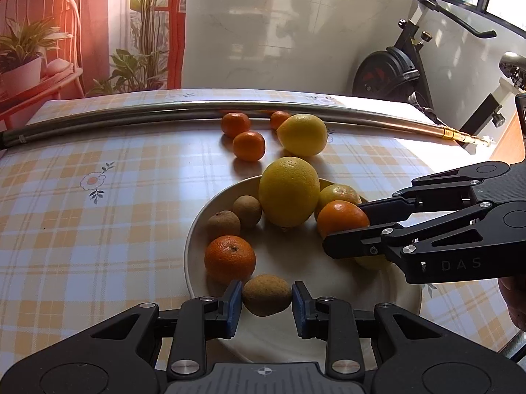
(1) How far into the scene is the small brown fruit at x=265, y=293, counting from the camera?
Solution: Depth: 143 mm.
(2) Looking at this photo, what's the depth of the cream plate at x=291, y=254?
Solution: 233 mm from the camera.
(3) How wide does the hand have to open to take the large yellow citrus at x=289, y=182?
Solution: Best guess: 51 mm.
